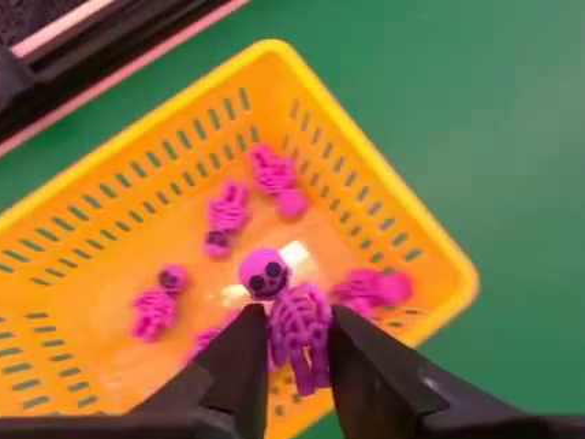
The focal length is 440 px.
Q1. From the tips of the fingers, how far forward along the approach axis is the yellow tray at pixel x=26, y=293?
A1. Depth-wise, along the approach, the yellow tray at pixel x=26, y=293 lies in front of the fingers by 0.075 metres.

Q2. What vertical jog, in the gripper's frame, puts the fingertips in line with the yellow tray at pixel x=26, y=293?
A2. For the arm to point straight at the yellow tray at pixel x=26, y=293, its up/down shift in the end effector's frame is 0.027 metres down.

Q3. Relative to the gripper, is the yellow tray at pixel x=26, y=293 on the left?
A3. yes

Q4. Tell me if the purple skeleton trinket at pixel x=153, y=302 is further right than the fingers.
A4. no

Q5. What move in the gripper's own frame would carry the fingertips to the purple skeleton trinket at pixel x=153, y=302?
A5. The TCP reaches the purple skeleton trinket at pixel x=153, y=302 after a tool-frame translation of 0.056 metres left, 0.034 metres down and 0.081 metres forward.

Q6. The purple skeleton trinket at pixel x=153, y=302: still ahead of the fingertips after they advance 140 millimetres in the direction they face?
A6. no

